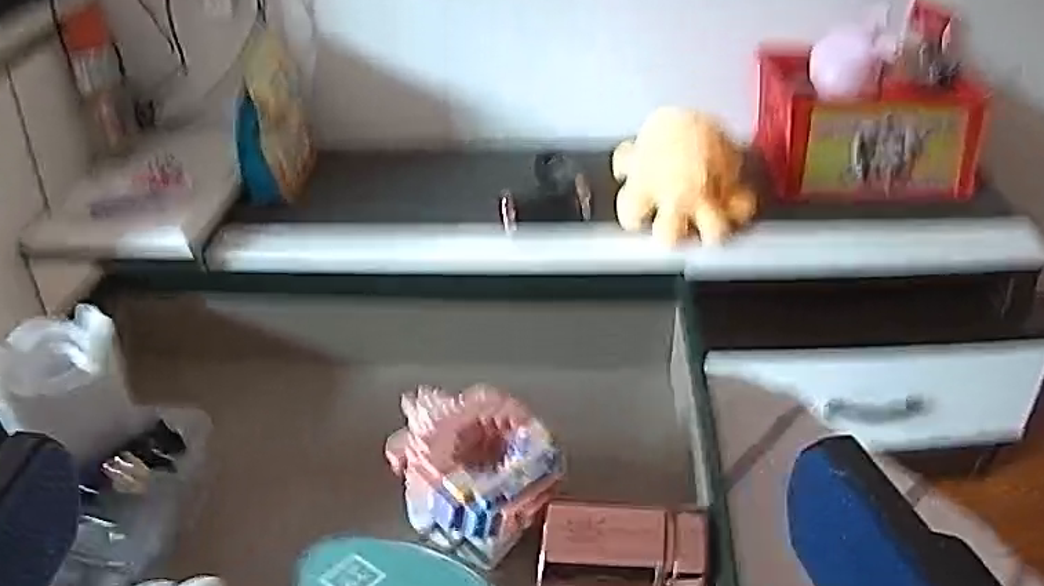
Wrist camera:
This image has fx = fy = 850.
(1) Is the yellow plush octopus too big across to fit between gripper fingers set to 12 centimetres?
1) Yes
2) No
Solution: 1
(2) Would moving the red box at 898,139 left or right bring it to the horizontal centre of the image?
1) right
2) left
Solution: 2
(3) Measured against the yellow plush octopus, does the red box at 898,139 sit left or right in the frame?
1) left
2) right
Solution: 2
